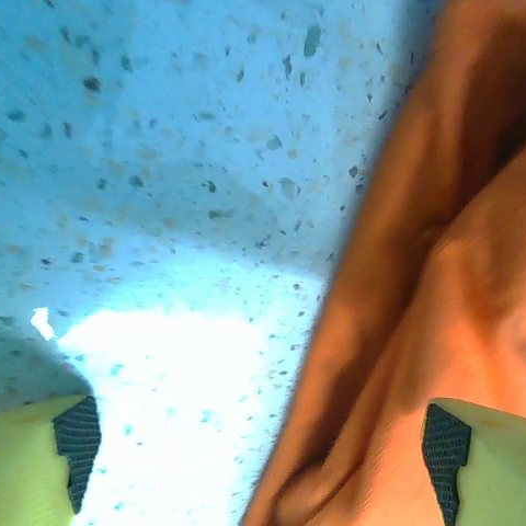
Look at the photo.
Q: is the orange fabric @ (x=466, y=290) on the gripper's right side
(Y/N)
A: Y.
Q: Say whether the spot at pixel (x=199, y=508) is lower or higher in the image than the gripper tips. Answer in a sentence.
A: In the image, the spot at pixel (x=199, y=508) appears lower than the gripper tips.
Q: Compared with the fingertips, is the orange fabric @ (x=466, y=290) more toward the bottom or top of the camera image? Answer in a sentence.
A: The orange fabric @ (x=466, y=290) is nearer the top of the camera image than the fingertips.
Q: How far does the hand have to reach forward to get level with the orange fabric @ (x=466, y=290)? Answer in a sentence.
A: Looking down the gripper's axis, the fingertips are behind the orange fabric @ (x=466, y=290) by 1.7 cm.
